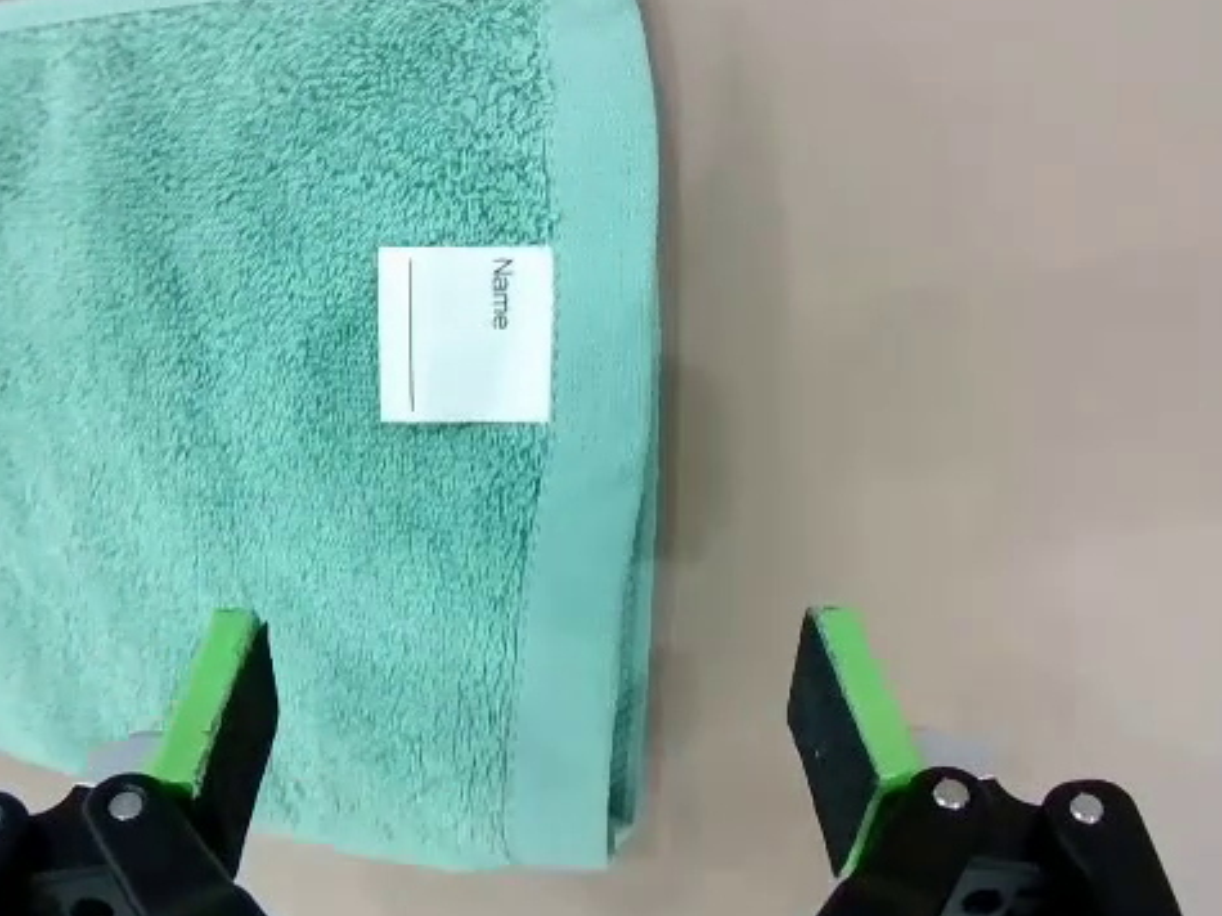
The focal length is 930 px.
Operator: teleop here, will the white name tag @ 466,335 fit between the pads at 1.6 centimetres open? (yes/no)
Robot: no
